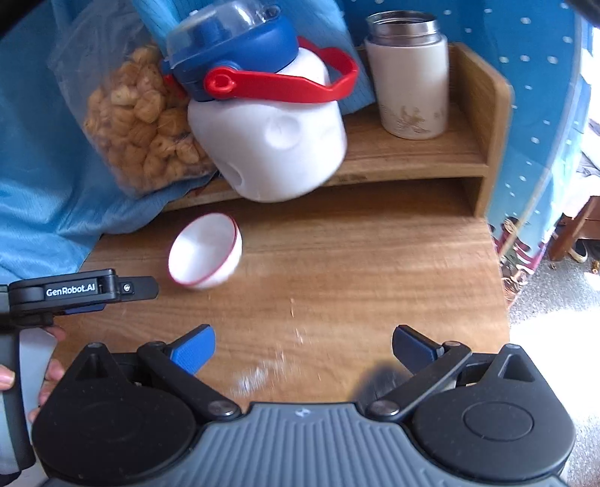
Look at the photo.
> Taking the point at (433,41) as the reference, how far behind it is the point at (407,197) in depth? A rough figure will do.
The gap is 13 centimetres.
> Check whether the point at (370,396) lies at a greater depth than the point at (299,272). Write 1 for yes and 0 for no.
0
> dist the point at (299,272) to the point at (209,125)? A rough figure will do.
It comes to 16 centimetres.
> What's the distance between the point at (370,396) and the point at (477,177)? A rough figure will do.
Approximately 21 centimetres.
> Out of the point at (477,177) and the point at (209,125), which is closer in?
The point at (209,125) is nearer the lens.
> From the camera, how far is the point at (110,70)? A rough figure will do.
Maybe 18 centimetres.
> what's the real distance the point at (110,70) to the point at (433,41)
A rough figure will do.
I get 29 centimetres.
